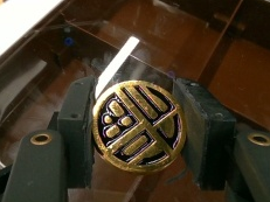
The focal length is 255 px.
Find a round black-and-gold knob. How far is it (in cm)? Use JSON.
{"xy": [138, 126], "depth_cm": 8.3}
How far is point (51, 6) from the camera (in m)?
0.306
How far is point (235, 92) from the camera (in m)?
0.246
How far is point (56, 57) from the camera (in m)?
0.246
